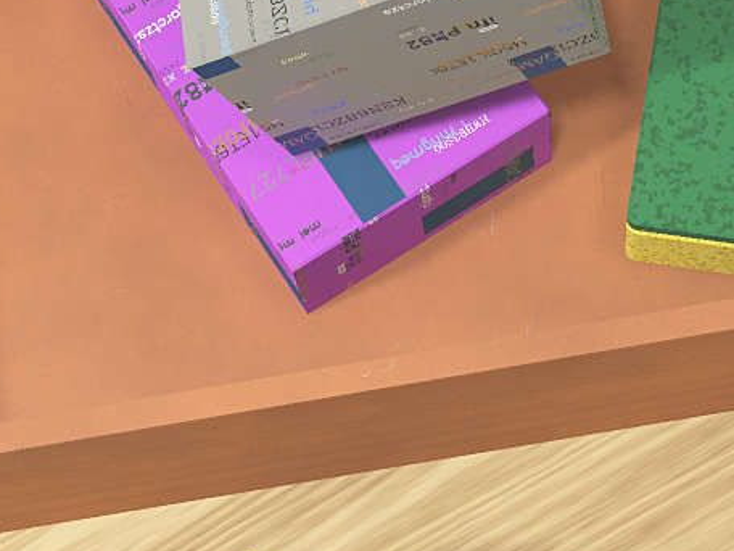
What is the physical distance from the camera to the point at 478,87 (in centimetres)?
60.0

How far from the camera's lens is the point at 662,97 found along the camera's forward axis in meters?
0.64

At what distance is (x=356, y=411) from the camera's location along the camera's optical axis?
58.5cm

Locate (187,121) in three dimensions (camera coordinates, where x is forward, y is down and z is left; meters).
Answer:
(0.650, -0.045, 0.053)

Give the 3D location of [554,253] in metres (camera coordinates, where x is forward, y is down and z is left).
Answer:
(0.654, -0.006, -0.055)

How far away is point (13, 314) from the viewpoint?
2.175 ft

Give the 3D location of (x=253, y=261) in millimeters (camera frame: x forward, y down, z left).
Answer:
(662, -4, 34)

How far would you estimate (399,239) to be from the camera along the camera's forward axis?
25.43 inches

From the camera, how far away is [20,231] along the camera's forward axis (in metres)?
0.67

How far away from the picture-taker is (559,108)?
0.67m

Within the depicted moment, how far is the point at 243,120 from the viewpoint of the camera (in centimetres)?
63.7

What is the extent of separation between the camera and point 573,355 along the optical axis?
22.35 inches
